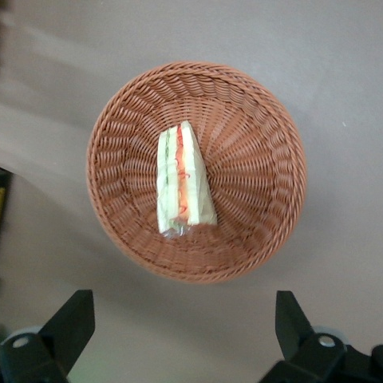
Figure out whether the sandwich at column 184, row 184 lies left or right of the hand.
Left
how far left or right do the fingers have to go to be in line with the basket at column 261, row 160
0.084 m right
Teleop check — nudging the hand 0.12 m forward, would it still be short of the sandwich at column 184, row 184? Yes or no?
Yes
